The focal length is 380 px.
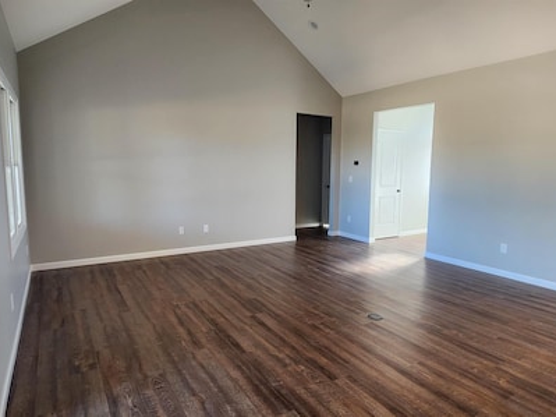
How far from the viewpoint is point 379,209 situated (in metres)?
6.88

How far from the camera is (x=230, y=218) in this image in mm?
6134

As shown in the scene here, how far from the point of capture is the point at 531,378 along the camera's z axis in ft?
7.98

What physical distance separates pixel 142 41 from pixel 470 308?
5068mm

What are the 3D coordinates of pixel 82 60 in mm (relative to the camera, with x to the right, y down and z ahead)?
(-2416, -1831, 4777)

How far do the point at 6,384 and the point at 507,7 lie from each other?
201 inches

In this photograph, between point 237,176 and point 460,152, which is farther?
point 237,176

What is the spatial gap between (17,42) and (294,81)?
152 inches

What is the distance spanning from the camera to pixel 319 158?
8381 mm

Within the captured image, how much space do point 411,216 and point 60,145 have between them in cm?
615

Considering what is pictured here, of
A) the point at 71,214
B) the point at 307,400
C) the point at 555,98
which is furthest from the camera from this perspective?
the point at 71,214

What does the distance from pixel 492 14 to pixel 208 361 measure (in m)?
4.26

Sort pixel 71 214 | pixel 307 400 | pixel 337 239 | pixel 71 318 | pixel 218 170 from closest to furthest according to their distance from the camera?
pixel 307 400, pixel 71 318, pixel 71 214, pixel 218 170, pixel 337 239

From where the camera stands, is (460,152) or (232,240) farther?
(232,240)

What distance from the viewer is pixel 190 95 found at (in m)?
5.55

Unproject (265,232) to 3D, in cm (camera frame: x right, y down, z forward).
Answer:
(-21, 40, 653)

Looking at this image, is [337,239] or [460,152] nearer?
[460,152]

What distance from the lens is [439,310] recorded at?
3.58m

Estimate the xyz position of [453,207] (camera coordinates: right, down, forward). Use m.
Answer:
(2.43, -0.02, 5.24)

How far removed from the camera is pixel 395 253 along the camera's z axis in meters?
5.90

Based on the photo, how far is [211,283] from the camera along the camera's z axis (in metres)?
4.36

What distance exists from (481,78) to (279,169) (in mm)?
3241

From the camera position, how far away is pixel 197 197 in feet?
19.0
